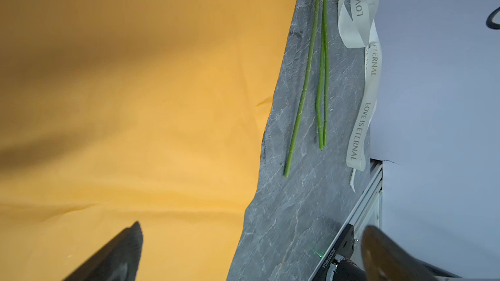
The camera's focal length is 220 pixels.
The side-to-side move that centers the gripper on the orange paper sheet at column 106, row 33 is 81 millimetres left.
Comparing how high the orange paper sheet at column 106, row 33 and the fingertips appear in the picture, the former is higher.
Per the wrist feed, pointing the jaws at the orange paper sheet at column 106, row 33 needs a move up.
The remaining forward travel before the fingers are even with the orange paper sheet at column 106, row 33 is 78 millimetres.
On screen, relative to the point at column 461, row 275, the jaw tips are higher.
